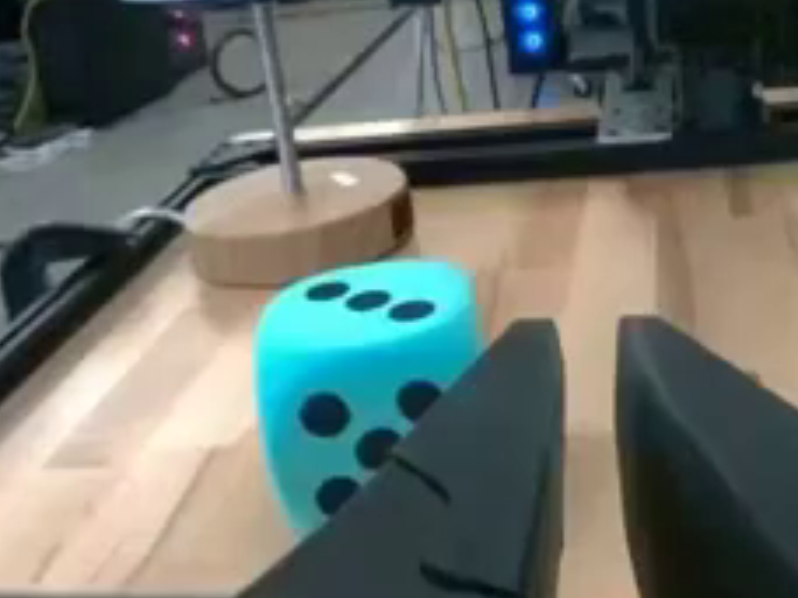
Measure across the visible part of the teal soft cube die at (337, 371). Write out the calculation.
Real size ~ 9.4 cm
Endpoints: (266, 443), (447, 262)
Size in the image = sqrt((447 - 266)**2 + (443 - 262)**2) = 256 px
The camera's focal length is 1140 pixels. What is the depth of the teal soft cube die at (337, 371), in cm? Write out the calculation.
Depth = focal length * real size / size in the image = 1140 * 9.4 / 256 = 41.9 cm
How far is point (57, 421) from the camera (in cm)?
52.4
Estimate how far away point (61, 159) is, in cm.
390.1
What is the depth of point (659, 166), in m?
0.763
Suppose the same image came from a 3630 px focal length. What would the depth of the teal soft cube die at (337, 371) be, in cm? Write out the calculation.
Depth = focal length * real size / size in the image = 3630 * 9.4 / 256 = 133.3 cm
